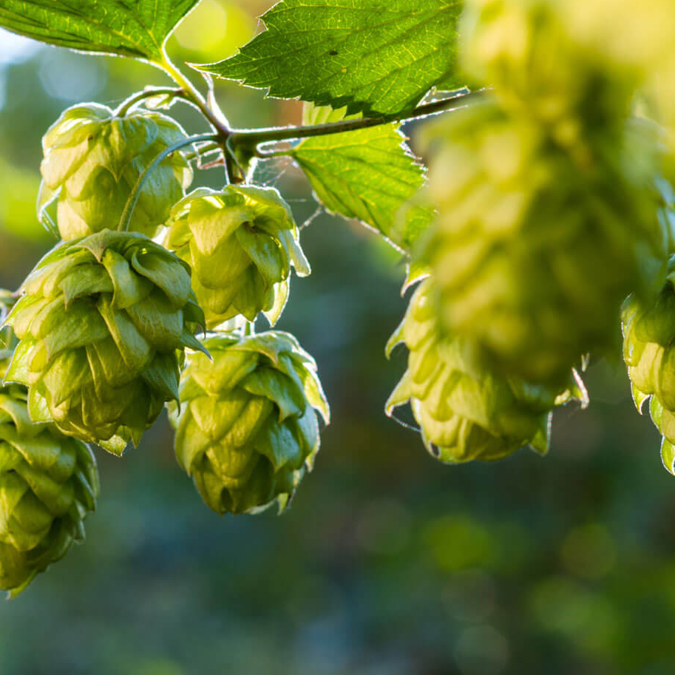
The thin tendril at pixel (x=151, y=168) and the thin green stem at pixel (x=341, y=124) are 3 centimeters apart.
